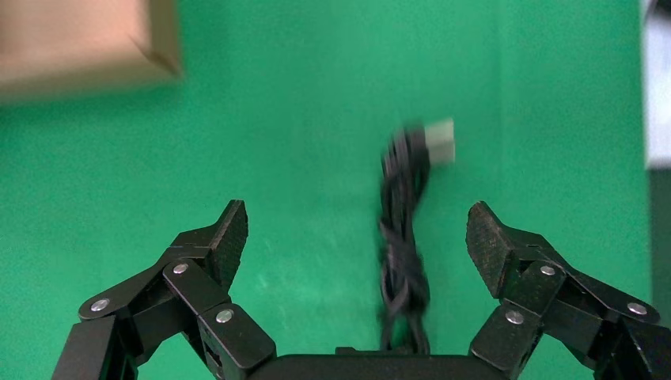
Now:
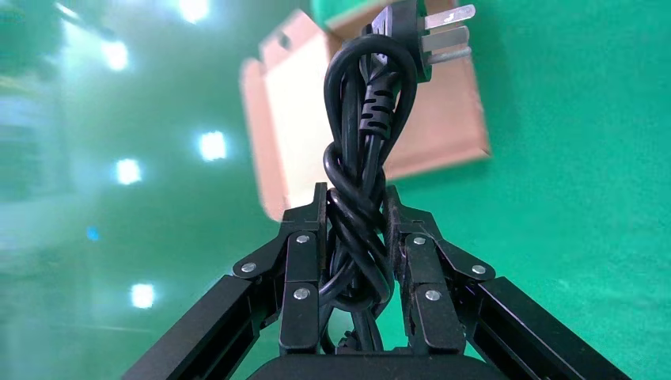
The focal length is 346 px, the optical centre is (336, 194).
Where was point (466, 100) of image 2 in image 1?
out of view
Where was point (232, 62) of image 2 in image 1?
out of view
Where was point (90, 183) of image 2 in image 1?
out of view
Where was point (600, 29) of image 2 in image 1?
out of view
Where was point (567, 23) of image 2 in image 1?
out of view
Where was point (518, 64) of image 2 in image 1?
out of view
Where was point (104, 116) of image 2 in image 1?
out of view
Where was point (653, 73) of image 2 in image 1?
out of view
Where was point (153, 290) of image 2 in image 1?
out of view
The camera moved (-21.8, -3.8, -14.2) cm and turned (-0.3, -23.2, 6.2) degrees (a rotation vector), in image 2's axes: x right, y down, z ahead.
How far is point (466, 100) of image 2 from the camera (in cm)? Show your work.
In image 1: out of view, so can't triangulate
Estimated depth ≈ 47.5 cm
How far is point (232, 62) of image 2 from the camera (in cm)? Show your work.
In image 1: out of view, so can't triangulate
Estimated depth ≈ 66.1 cm
